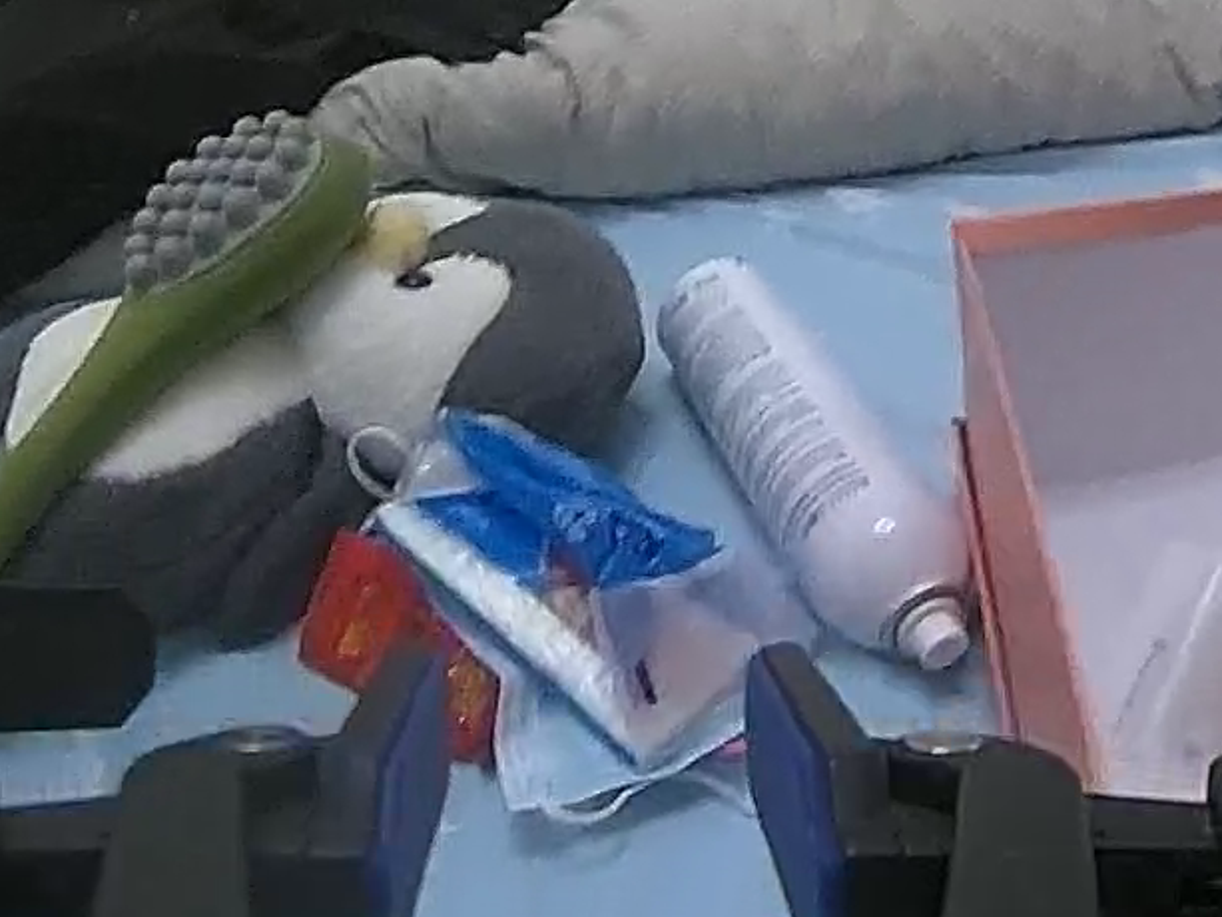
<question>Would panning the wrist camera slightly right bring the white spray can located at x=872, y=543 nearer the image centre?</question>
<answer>yes</answer>
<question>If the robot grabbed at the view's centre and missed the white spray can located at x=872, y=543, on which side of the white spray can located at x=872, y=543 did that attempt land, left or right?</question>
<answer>left</answer>
